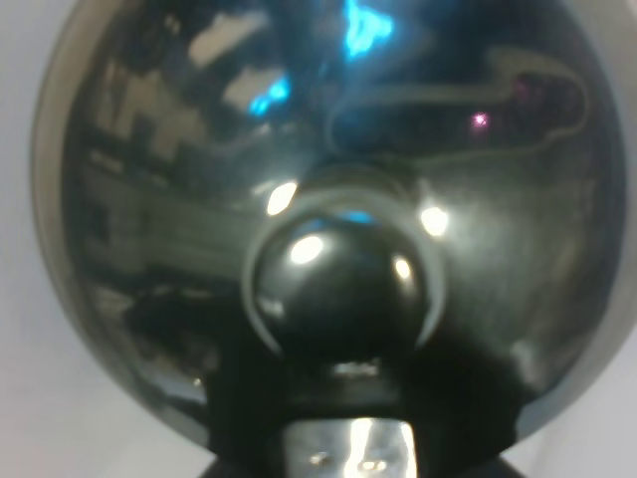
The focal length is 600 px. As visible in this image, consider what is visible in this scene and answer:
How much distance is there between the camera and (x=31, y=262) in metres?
0.17

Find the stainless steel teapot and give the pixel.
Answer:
(318,200)
